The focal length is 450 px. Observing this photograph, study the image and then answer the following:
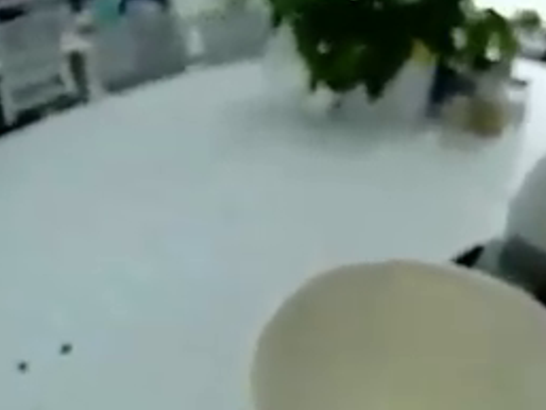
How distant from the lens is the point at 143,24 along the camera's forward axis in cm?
263.4

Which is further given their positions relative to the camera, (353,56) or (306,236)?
(353,56)

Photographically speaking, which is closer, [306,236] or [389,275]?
[389,275]

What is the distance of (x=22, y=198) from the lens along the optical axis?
19.11 inches

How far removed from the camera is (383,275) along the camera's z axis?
0.103 m

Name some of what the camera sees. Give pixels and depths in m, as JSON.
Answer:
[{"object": "white round worktop", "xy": [58, 270], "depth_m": 0.348}, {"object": "green leafy potted plant", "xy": [377, 15], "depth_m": 0.539}]

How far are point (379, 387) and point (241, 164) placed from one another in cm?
43.7

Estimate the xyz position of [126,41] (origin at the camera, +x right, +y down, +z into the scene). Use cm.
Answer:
(-94.7, -98.2, 255.8)

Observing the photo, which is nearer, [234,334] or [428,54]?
[234,334]

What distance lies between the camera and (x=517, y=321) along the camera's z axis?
0.089 meters

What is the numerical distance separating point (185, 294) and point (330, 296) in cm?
22.6

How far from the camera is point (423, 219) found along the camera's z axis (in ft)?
1.280

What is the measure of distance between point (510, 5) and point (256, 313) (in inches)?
214.70

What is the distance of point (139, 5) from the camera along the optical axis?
5.140 metres

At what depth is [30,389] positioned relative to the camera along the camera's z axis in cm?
23.4

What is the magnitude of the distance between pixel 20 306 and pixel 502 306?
13.19 inches

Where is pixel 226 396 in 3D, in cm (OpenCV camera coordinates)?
(-2.9, 10.0, 22.8)

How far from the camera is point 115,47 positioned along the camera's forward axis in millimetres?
2517
